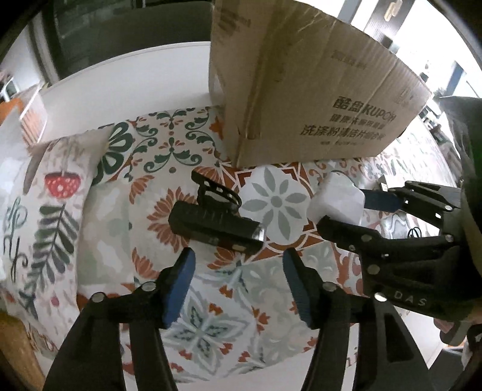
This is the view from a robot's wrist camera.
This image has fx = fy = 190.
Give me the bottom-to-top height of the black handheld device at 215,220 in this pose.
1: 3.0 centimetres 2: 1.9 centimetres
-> 1: 3.0 centimetres
